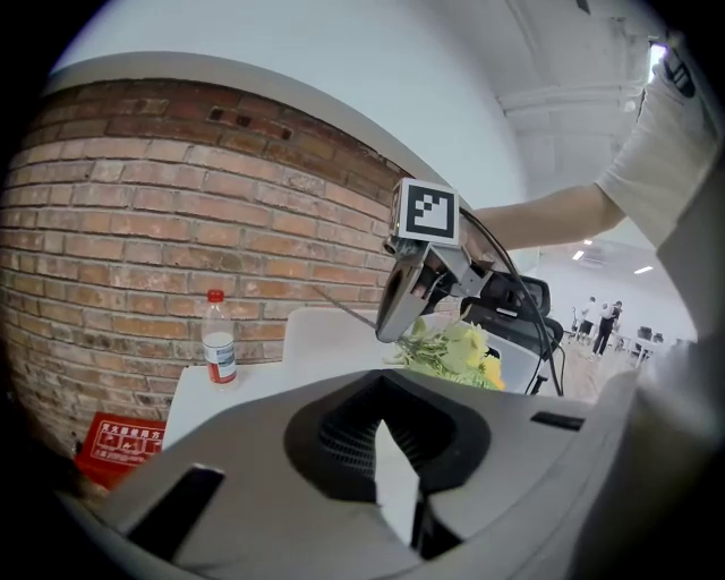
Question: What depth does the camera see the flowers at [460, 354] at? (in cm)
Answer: Approx. 20.1 centimeters.

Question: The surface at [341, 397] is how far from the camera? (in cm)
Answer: Approx. 7.2 centimeters.

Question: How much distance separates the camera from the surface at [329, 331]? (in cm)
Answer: Approx. 28.7 centimeters.

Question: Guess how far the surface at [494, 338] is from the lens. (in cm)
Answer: Approx. 29.5 centimeters.

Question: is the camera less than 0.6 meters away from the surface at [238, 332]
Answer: Yes.

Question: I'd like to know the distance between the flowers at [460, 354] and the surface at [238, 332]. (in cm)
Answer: Approx. 48.5 centimeters.

